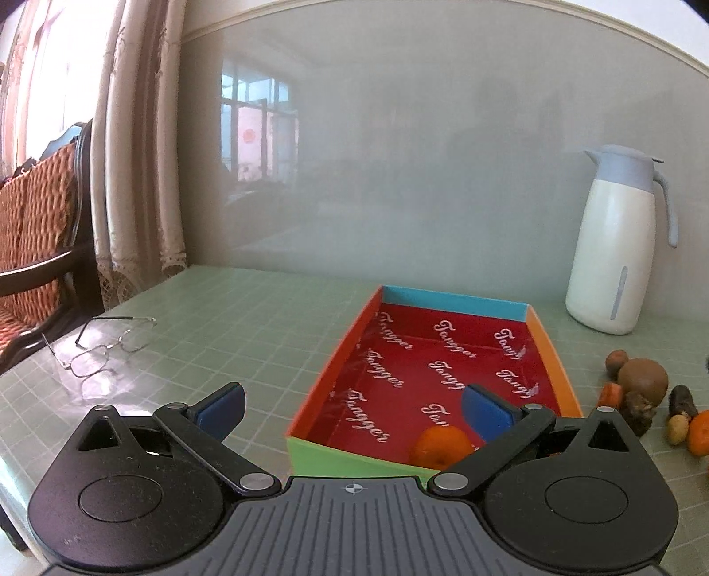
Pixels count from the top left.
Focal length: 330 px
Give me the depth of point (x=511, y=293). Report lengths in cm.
50.6 cm

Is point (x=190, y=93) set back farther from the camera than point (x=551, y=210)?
yes

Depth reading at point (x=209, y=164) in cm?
57.3 cm

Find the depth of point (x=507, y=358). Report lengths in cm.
32.0 cm

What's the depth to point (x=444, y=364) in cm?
31.1 cm

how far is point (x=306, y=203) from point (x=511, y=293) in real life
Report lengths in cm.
37.9 cm

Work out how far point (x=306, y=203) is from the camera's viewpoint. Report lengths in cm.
55.2 cm

